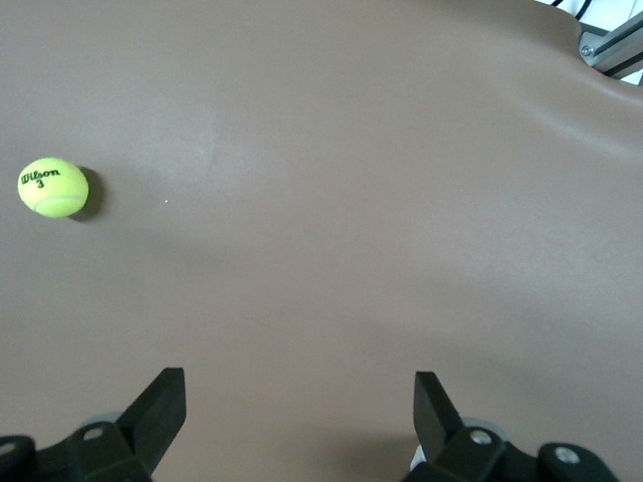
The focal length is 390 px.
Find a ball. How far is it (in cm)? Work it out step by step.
Pixel: (52, 186)
Edges: (53, 158), (53, 217)
Apparent span = 217 - 158 = 59 px
Physical span ~ 6.7 cm
Depth = focal length * physical span / apparent span = 390 * 6.7 / 59 = 44.3 cm
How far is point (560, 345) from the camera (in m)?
0.48
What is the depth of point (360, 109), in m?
0.47
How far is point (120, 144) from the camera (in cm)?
48.2
